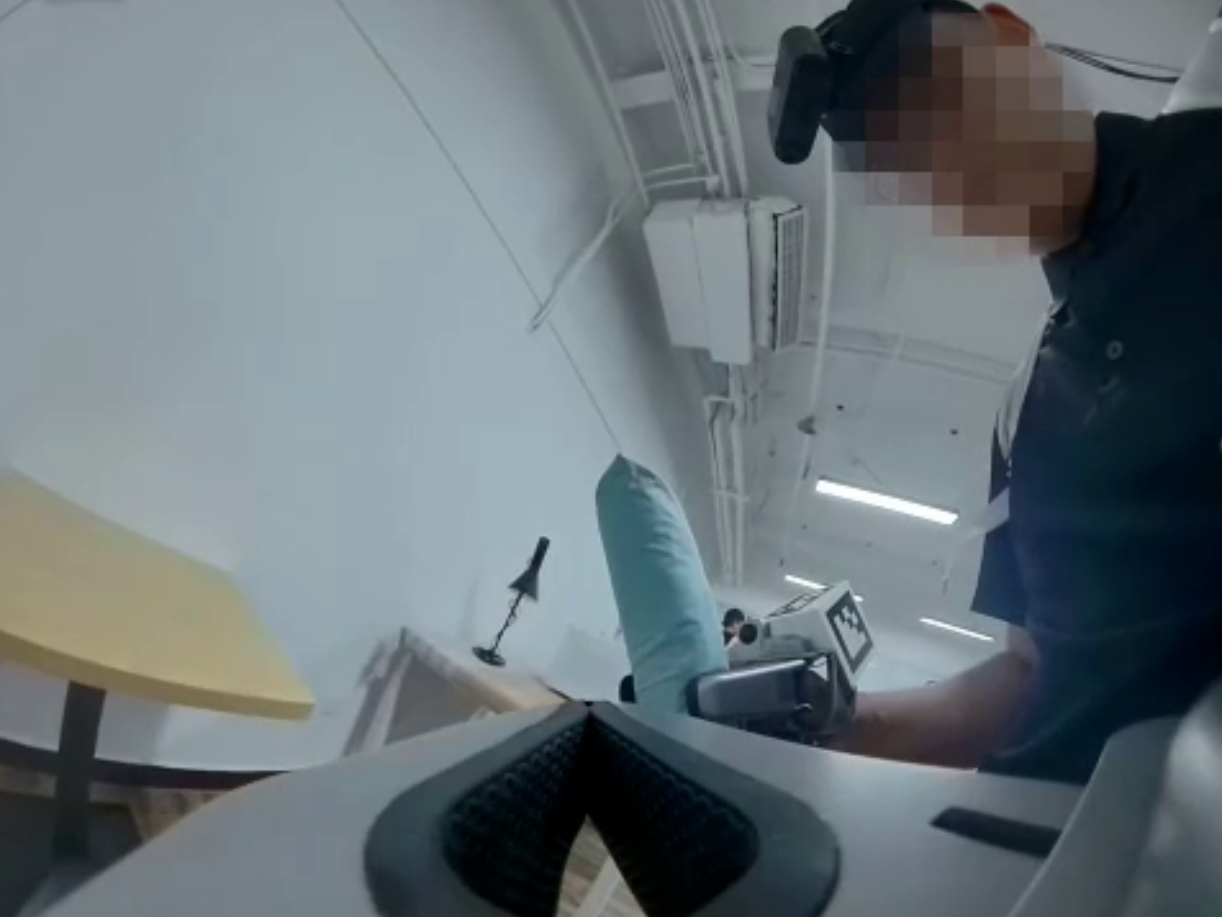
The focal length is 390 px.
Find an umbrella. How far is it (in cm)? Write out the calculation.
Position in the image: (658, 566)
Opposite edges: (614, 591), (705, 572)
Size in pixels = √((705 − 614)² + (591 − 572)²) = 93 px
Real size ≈ 6.2 cm
Distance = focal length × real size ÷ size in pixels = 390 × 6.2 ÷ 93 = 26.0 cm
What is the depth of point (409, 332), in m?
1.110
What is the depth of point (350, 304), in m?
0.924
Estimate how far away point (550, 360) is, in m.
1.737
